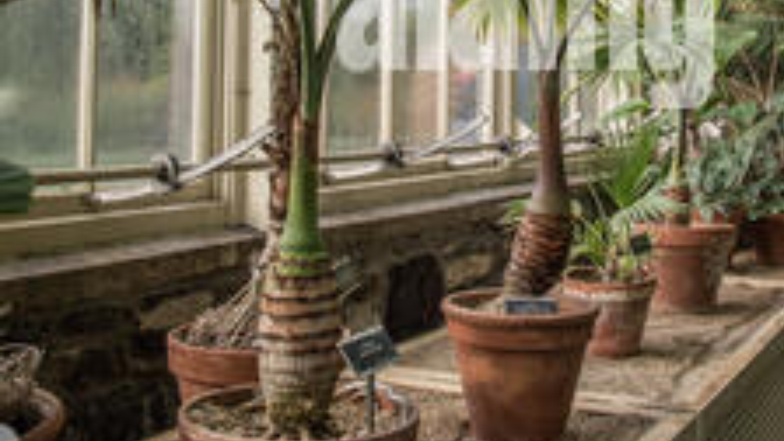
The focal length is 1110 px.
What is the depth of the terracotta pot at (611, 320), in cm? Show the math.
Opposite edges: (563, 289), (653, 289)
True size ≈ 20.2 cm
Size in the image = 653 − 563 = 90 px
Depth = focal length × true size / size in the image = 1110 × 20.2 / 90 = 249.1 cm
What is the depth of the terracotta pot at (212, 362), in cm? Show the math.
Opposite edges: (168, 367), (258, 367)
True size ≈ 13.9 cm
Size in the image = 258 − 168 = 90 px
Depth = focal length × true size / size in the image = 1110 × 13.9 / 90 = 171.4 cm
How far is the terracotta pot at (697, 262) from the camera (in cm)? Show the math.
Opposite edges: (693, 220), (692, 315)
True size ≈ 26.9 cm
Size in the image = √((693 − 692)² + (315 − 220)²) = 95 px
Depth = focal length × true size / size in the image = 1110 × 26.9 / 95 = 314.3 cm
